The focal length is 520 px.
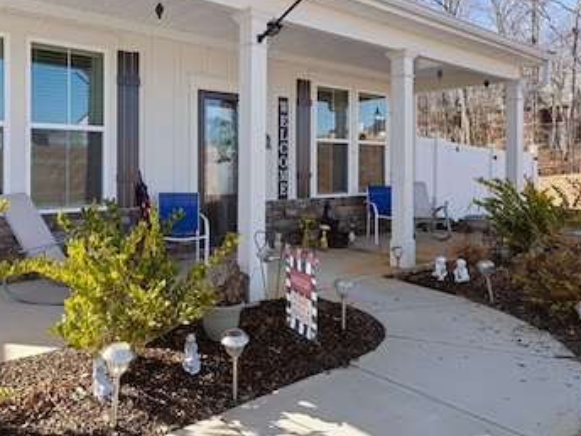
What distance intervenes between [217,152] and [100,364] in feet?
14.1

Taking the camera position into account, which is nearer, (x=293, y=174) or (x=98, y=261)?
(x=98, y=261)

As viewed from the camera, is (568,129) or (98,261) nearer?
(98,261)

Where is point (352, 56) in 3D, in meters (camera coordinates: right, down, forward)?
(0.82, -2.23, 7.14)

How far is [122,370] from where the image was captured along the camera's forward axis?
235cm

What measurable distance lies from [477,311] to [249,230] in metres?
2.07

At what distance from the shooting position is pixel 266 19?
4436 millimetres

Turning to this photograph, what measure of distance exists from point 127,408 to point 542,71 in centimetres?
855

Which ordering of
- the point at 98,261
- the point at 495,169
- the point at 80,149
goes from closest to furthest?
the point at 98,261
the point at 80,149
the point at 495,169

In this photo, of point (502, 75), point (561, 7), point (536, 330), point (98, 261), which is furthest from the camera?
point (561, 7)

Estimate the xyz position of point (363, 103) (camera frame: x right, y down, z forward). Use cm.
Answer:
(116, -188, 853)

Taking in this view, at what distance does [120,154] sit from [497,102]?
77.0 feet

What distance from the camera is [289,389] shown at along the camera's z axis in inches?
119

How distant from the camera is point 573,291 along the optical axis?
175 inches

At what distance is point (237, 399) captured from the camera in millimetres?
2848

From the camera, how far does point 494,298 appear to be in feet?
16.8

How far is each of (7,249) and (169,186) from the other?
1890mm

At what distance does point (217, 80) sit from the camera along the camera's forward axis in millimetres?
6330

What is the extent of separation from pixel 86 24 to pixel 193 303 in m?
3.59

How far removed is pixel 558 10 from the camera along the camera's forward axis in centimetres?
2116

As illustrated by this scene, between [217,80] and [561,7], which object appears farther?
[561,7]

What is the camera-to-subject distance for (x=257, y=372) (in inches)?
125

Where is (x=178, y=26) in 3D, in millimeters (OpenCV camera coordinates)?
(-1265, -2151, 5540)
